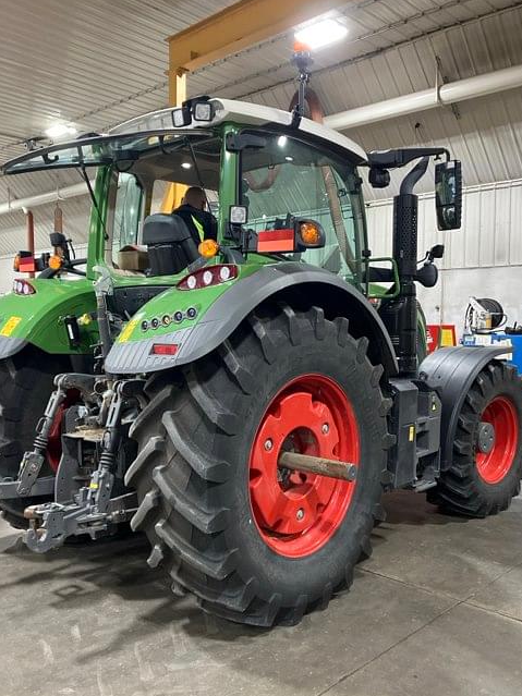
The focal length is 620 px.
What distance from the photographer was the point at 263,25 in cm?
651

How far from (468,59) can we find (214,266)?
672cm

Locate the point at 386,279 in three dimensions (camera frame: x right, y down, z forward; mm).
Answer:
(793, -433, 3939)

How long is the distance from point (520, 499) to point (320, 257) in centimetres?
284

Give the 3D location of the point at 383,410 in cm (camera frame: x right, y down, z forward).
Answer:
(60, 31, 305)

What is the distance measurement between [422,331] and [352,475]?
7.86 ft

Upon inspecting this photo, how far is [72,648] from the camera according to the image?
2463 mm

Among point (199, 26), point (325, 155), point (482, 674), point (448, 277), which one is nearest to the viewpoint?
point (482, 674)

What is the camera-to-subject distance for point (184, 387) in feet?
7.90

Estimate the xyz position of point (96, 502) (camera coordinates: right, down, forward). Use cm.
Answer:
(-66, 62, 248)

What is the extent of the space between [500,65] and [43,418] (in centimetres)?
716

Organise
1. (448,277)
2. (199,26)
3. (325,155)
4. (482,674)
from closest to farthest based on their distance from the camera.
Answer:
(482,674)
(325,155)
(199,26)
(448,277)

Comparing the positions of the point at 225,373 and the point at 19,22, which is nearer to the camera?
the point at 225,373

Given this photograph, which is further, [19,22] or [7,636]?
[19,22]

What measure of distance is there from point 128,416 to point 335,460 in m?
0.96

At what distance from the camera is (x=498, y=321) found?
7.87 meters

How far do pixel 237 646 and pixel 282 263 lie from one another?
1.64 metres

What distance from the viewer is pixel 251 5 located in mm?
6538

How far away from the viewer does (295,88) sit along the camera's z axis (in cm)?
926

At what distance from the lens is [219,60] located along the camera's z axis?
885 cm

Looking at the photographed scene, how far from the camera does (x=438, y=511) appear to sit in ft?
14.6

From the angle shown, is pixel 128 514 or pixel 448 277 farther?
pixel 448 277

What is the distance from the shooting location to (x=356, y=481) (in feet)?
9.72
